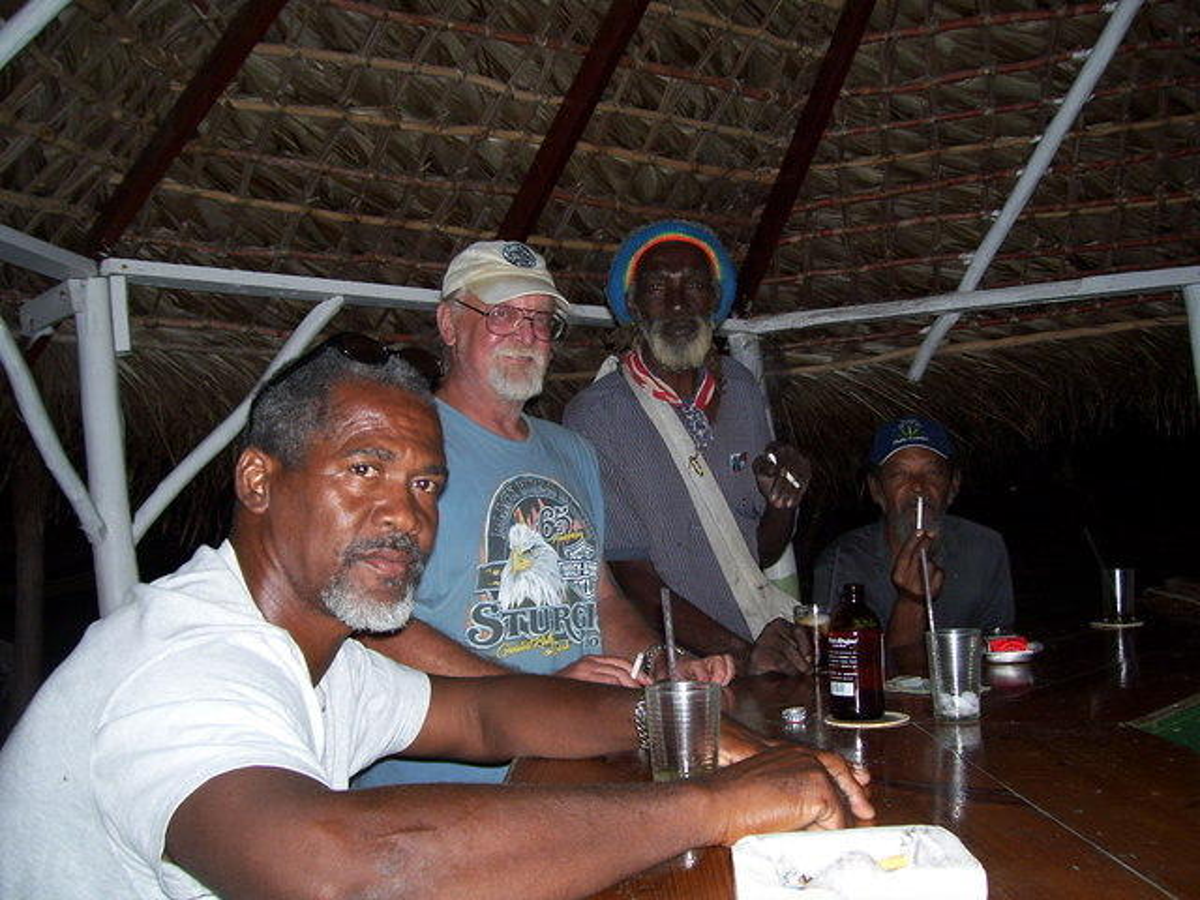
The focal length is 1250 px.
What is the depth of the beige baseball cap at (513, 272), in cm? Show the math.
Edge pixels: (440, 290), (570, 305)
True size ≈ 20.2 cm
Size in pixels = sqrt((570 - 440)^2 + (305 - 290)^2) = 131 px
Distance from the camera = focal length * true size / size in pixels = 1250 * 20.2 / 131 = 192.7 cm
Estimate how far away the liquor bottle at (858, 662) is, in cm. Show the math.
Edge pixels: (852, 583), (857, 723)
True size ≈ 16.5 cm
Size in pixels = sqrt((857 - 852)^2 + (723 - 583)^2) = 140 px
Distance from the camera = focal length * true size / size in pixels = 1250 * 16.5 / 140 = 147.3 cm
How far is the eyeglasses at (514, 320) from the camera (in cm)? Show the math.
Edge pixels: (456, 305), (565, 319)
True size ≈ 17.1 cm
Size in pixels = sqrt((565 - 456)^2 + (319 - 305)^2) = 110 px
Distance from the camera = focal length * true size / size in pixels = 1250 * 17.1 / 110 = 194.3 cm
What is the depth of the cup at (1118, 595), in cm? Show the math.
Edge pixels: (1118, 566), (1119, 624)
True size ≈ 11.0 cm
Size in pixels = sqrt((1119 - 1118)^2 + (624 - 566)^2) = 58 px
Distance from the camera = focal length * true size / size in pixels = 1250 * 11.0 / 58 = 237.1 cm
